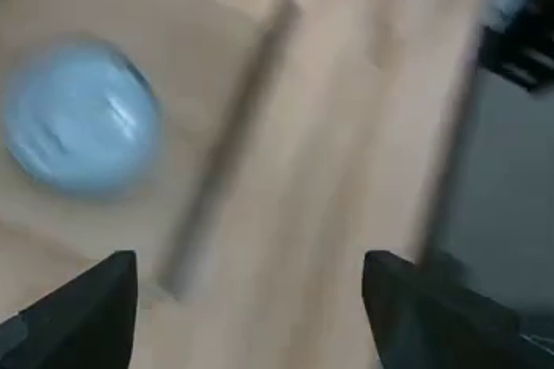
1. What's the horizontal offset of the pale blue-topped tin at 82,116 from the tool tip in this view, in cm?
7.7 centimetres left
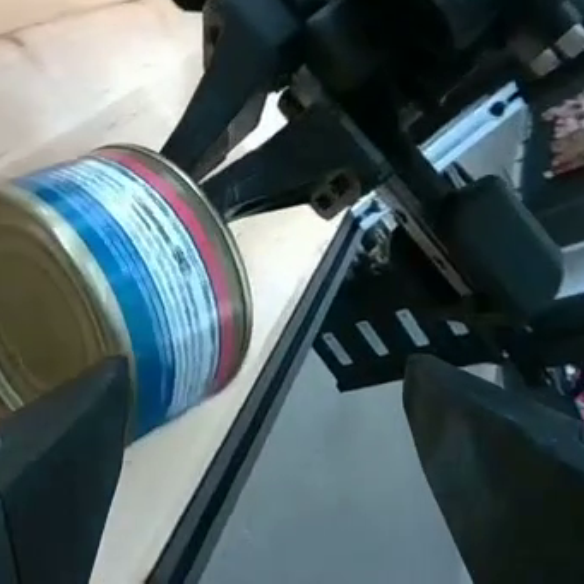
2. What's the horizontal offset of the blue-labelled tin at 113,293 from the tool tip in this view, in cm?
3.2 centimetres left
